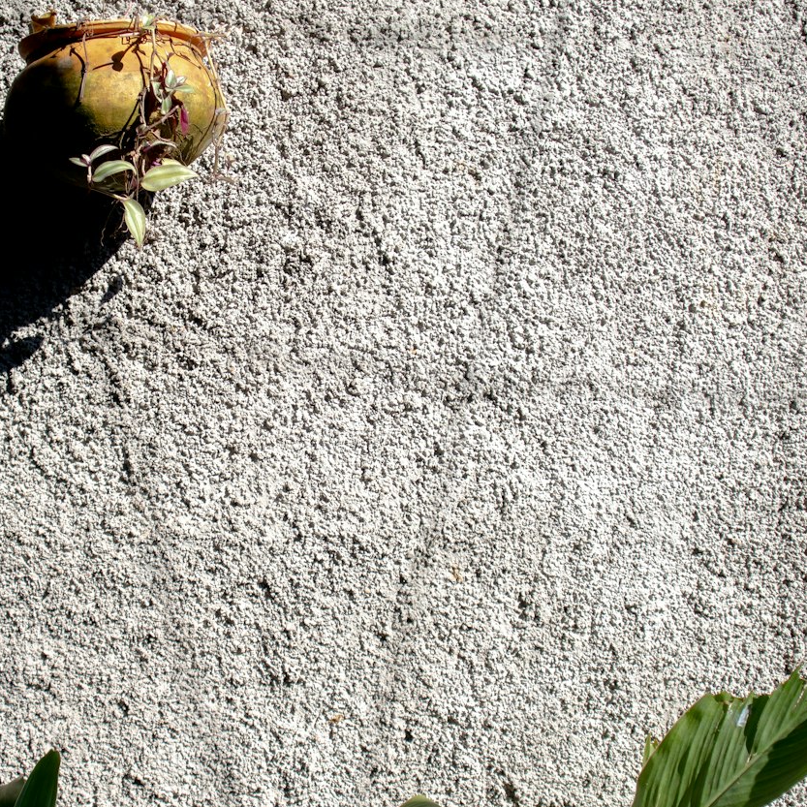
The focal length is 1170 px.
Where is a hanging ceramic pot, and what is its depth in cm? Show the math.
Position in the image: (112, 92)
Edges: (6, 102), (218, 81)
Size in the image = √((218 - 6)² + (102 - 81)²) = 213 px
True size ≈ 21.8 cm
Distance = focal length · true size / size in the image = 1170 · 21.8 / 213 = 119.7 cm
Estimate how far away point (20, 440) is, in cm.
130.6
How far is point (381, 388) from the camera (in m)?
1.367
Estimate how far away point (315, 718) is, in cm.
131.4
